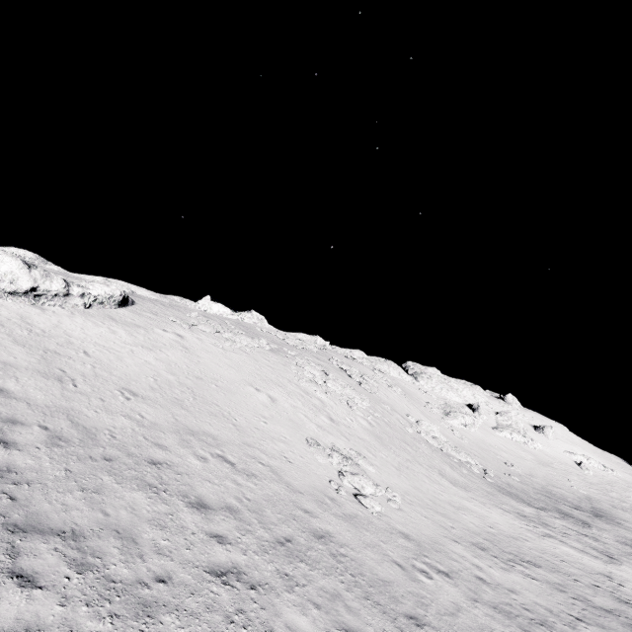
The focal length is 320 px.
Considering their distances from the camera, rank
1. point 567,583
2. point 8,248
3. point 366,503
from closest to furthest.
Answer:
point 366,503
point 567,583
point 8,248

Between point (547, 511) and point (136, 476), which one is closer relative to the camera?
point (136, 476)

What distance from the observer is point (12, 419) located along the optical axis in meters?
9.01

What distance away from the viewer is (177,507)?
8.73m

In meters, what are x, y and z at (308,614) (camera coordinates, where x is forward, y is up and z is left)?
(7.36, -6.96, 0.17)

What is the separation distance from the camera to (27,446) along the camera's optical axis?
27.1 ft

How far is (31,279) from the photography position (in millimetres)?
17812

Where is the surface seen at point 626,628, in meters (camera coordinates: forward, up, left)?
(12.90, -12.76, -12.68)

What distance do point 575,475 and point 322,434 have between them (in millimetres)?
59958

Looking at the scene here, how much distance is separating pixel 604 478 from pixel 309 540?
2988 inches

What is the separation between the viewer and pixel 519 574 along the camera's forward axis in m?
14.2

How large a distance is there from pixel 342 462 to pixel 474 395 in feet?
231

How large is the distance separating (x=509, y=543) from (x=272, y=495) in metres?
14.6

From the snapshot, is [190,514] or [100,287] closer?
[190,514]

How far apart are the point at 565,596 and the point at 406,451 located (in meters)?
11.0

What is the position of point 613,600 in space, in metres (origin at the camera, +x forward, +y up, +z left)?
(15.00, -13.52, -14.13)

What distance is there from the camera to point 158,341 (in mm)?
21359

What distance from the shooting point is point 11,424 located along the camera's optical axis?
879 centimetres

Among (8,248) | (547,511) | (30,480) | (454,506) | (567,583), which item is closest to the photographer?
(30,480)

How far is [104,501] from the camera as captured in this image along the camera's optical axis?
776cm

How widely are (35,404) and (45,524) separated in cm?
536

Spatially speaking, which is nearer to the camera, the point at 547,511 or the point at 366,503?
the point at 366,503

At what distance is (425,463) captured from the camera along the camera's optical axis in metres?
23.5
